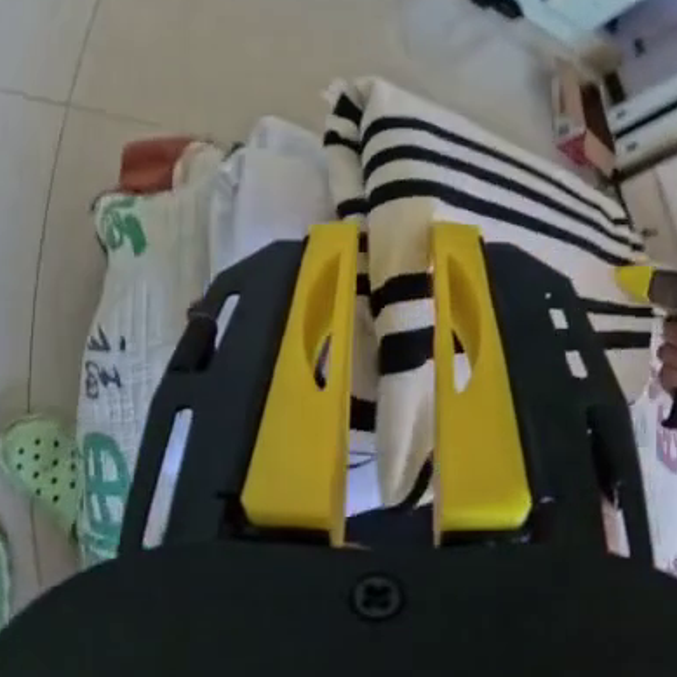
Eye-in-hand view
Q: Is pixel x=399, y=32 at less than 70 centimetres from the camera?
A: no
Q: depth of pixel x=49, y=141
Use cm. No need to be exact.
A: 72 centimetres
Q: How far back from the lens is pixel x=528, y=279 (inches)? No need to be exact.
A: 4 inches
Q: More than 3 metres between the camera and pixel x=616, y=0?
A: no
